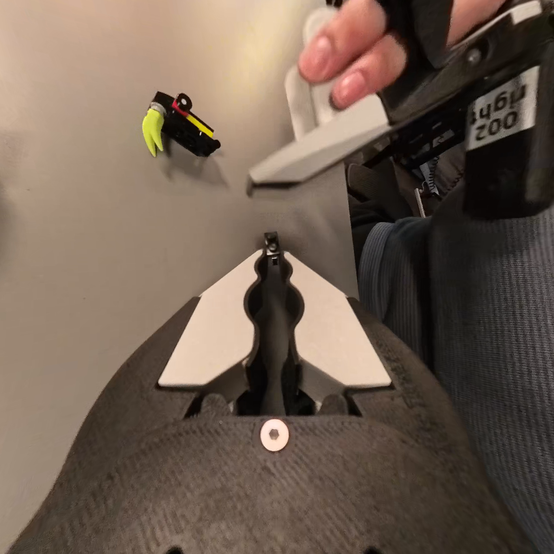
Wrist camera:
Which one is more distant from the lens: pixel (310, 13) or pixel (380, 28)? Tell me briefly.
Pixel (310, 13) is further.

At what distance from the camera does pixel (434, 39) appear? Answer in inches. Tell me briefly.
Depth: 3.6 in.

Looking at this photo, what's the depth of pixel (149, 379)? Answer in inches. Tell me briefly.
Its depth is about 2.6 in.

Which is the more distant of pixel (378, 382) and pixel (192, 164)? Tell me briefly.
Looks like pixel (192, 164).

